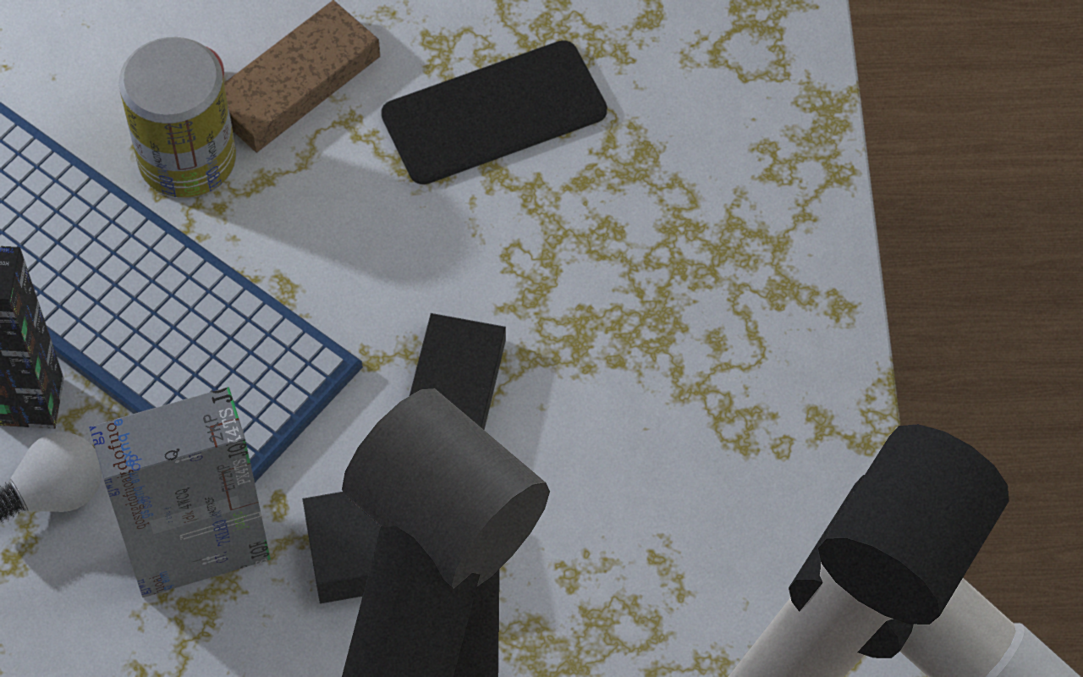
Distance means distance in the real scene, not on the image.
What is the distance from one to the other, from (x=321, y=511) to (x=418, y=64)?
40.0 cm

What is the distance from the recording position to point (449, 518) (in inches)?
44.74

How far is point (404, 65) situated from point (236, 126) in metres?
0.141

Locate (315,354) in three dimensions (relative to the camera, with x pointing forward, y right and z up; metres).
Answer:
(1.838, -0.162, -0.011)

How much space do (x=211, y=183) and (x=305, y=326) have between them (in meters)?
0.142

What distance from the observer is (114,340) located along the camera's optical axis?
1.841 metres

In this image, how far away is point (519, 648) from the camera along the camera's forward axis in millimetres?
1748

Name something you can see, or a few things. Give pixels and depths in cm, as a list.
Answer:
- box [298, 74]: 194.3 cm

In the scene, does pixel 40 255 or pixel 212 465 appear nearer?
pixel 212 465

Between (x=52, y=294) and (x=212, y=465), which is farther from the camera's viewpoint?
(x=52, y=294)

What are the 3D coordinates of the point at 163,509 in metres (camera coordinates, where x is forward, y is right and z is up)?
(1.660, -0.244, -0.111)

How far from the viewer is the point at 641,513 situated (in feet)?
5.896

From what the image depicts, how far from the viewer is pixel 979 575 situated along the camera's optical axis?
96.73 inches

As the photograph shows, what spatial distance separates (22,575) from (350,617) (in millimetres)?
229

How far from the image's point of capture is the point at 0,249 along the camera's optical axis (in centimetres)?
168.1

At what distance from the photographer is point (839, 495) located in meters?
1.805

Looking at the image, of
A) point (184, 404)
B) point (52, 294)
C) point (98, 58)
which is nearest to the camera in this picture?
point (184, 404)

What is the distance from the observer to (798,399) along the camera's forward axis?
184.1 centimetres
